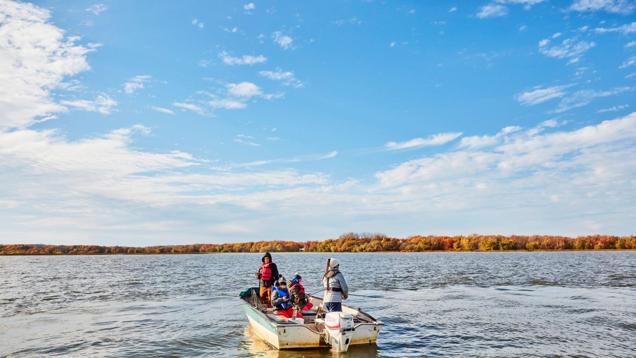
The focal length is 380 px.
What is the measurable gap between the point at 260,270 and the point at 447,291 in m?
17.7

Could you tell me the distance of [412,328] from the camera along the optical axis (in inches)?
671

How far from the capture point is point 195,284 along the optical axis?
37.6 m

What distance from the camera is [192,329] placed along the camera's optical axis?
17.5m

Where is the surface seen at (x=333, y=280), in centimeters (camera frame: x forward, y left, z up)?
(1366, -56, -361)

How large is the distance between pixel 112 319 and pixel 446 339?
16.5 metres

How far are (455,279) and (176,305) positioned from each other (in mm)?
27750

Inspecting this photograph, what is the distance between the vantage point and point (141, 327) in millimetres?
18078

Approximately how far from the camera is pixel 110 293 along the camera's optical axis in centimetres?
3056

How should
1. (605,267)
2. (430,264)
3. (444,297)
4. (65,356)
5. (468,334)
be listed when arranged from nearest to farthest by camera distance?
1. (65,356)
2. (468,334)
3. (444,297)
4. (605,267)
5. (430,264)

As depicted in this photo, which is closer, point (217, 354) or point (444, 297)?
point (217, 354)

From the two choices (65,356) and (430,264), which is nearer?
(65,356)

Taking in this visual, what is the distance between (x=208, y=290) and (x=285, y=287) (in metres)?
19.2

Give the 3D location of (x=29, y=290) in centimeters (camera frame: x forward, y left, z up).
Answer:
(3397, 2561, -989)

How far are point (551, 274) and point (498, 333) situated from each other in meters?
34.0

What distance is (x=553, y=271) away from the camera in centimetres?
4909

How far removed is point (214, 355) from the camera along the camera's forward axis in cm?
1369

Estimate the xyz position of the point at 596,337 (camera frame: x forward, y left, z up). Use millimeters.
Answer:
(15195, -11050, -6304)

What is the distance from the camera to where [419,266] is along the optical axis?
64.8 m

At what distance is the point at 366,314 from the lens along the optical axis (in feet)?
46.3

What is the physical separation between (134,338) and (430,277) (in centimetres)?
3339

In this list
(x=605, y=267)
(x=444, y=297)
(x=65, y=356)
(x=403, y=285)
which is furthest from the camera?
(x=605, y=267)

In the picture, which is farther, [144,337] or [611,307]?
[611,307]
